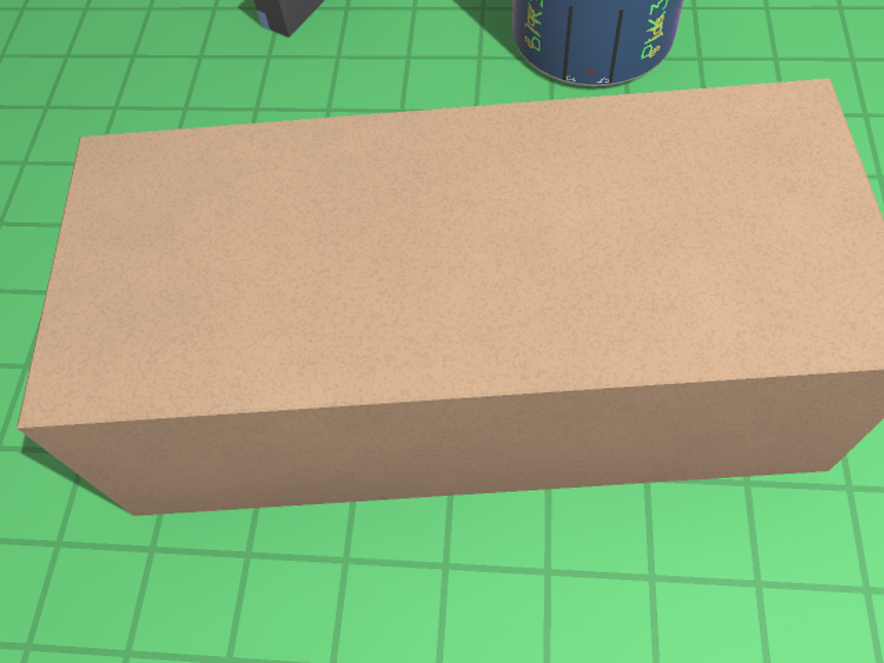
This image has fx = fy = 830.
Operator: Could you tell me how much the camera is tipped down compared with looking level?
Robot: 61 deg
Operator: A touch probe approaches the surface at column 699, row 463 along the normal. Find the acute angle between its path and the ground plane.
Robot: 0 deg
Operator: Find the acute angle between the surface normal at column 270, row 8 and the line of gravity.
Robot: 90 deg
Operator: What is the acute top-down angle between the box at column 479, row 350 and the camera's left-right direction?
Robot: 3 deg
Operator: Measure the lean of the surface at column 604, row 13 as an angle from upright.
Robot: 0 deg
